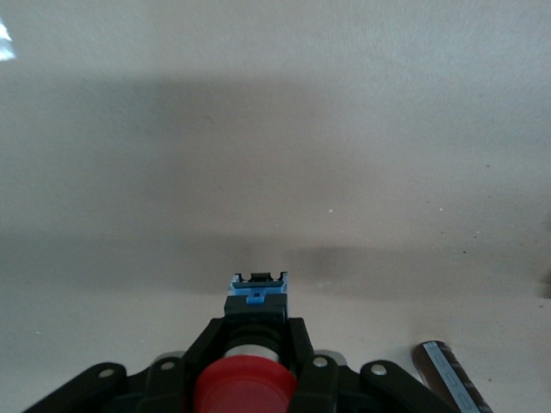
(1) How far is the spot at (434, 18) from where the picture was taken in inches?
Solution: 6.6
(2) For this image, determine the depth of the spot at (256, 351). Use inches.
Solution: 5.1
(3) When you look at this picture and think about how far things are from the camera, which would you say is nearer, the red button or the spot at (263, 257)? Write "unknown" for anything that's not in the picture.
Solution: red button
